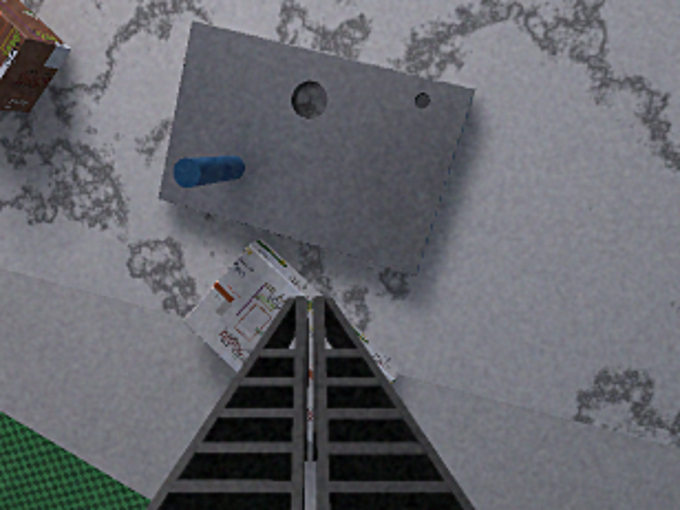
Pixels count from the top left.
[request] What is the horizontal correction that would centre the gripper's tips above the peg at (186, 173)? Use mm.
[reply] 74 millimeters
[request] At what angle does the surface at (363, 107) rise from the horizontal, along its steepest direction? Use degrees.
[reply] 0°
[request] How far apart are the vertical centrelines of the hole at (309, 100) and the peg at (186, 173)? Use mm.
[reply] 48 millimeters
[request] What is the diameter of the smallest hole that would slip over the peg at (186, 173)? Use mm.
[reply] 11 millimeters
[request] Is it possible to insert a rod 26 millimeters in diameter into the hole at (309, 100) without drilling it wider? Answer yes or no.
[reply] no
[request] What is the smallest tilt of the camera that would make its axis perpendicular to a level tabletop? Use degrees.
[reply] 14°
